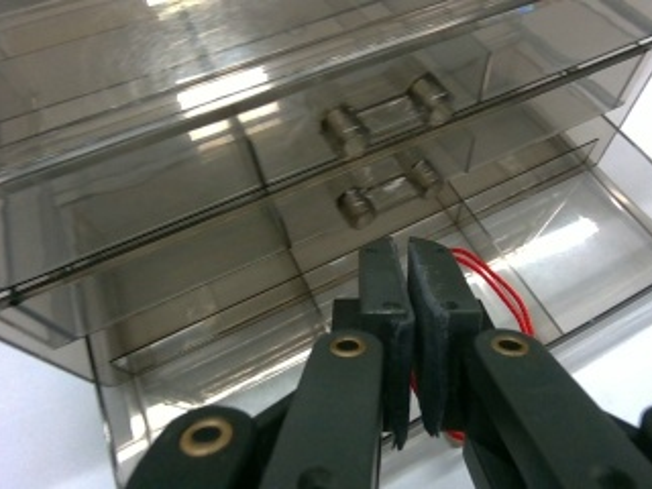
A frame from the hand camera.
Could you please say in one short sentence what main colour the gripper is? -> The gripper is mainly black.
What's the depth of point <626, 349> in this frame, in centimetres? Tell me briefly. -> 16.4 centimeters or so.
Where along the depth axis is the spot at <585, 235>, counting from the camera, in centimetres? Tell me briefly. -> Close to 18.9 centimeters.
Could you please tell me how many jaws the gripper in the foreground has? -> Two jaws
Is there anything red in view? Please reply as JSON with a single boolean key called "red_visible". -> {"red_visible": true}
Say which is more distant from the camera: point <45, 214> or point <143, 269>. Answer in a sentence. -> Point <143, 269> is deeper.
